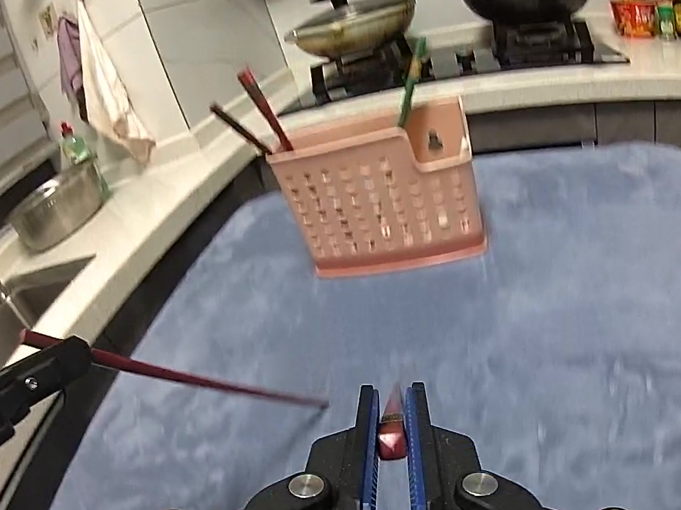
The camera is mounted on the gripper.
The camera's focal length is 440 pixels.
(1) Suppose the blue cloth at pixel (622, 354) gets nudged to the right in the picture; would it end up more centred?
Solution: No.
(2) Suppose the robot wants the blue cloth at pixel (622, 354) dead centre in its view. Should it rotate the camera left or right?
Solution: Right.
